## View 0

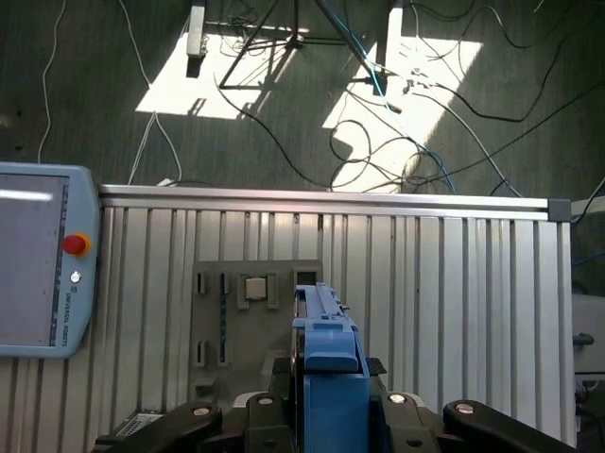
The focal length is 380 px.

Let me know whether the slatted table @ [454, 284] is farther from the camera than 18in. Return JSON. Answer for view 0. {"answer": true}
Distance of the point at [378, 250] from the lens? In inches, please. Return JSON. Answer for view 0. {"answer_in": 24.2}
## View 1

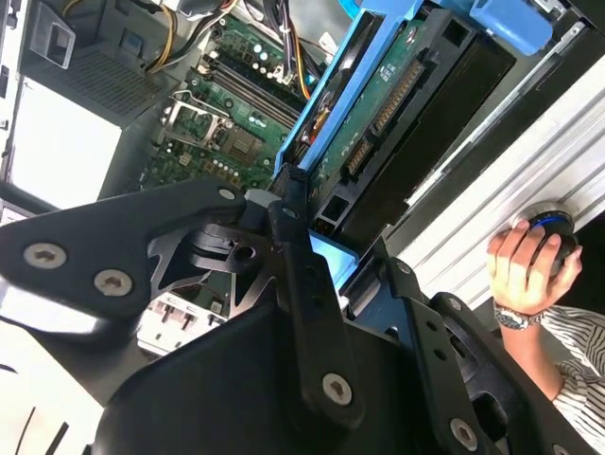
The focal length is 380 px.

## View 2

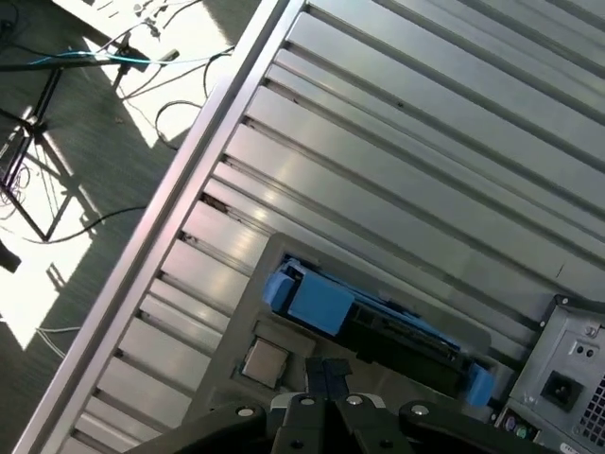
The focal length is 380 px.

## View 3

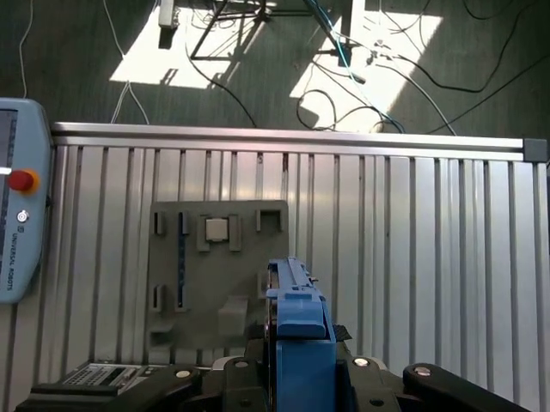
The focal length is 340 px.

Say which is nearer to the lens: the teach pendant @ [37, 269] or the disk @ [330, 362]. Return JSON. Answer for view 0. {"answer": "disk"}
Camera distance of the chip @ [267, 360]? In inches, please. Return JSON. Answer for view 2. {"answer_in": 12.5}
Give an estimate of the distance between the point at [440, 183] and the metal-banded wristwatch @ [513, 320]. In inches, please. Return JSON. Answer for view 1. {"answer_in": 14.9}
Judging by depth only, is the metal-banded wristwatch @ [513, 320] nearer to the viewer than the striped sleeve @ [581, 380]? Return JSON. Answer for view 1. {"answer": true}
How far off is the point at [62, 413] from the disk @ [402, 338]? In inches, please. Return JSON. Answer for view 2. {"answer_in": 12.8}
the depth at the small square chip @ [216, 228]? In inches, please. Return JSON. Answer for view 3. {"answer_in": 19.8}
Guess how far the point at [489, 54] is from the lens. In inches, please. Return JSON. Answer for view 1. {"answer_in": 3.8}
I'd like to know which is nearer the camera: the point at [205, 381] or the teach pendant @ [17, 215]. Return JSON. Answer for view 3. {"answer": "point at [205, 381]"}
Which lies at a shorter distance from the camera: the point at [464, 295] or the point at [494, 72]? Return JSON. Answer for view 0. {"answer": "point at [464, 295]"}
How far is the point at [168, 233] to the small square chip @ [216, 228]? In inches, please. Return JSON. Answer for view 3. {"answer_in": 2.9}
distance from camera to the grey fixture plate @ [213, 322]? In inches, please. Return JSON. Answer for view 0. {"answer_in": 23.3}
